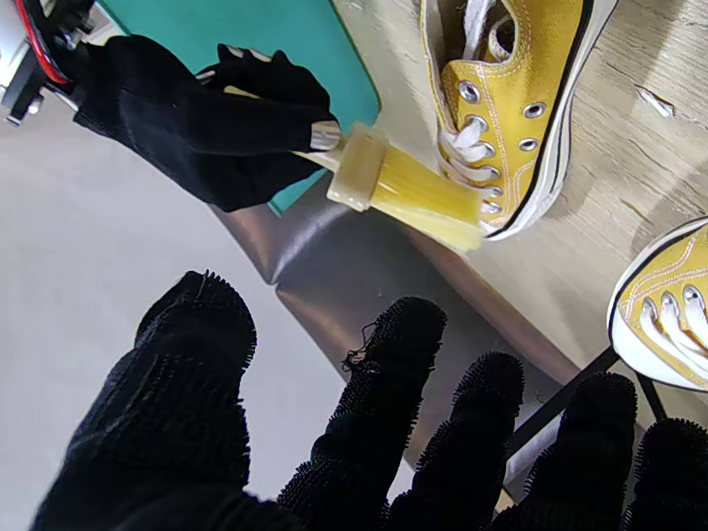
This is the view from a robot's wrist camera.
Question: depth check: the brush located at <404, 187> vs point <333, 324>, which is farther
[1] the brush located at <404, 187>
[2] point <333, 324>
Answer: 2

Question: What is the distance between the brush located at <404, 187> and point <642, 325>, measured point to point?
[1] 5.2 inches
[2] 10.6 inches
[3] 2.5 inches
Answer: 1

Question: Which one is deeper in the image, point <428, 103> or point <169, 110>?
[1] point <428, 103>
[2] point <169, 110>
Answer: 1

Question: camera to point <603, 58> longer than camera to point <318, 184>?
[1] Yes
[2] No
Answer: 2

Question: Measure the straight-line distance from point <169, 110> to point <333, 324>.
[1] 11.6 inches
[2] 18.0 inches
[3] 27.9 inches
[4] 7.5 inches
Answer: 2

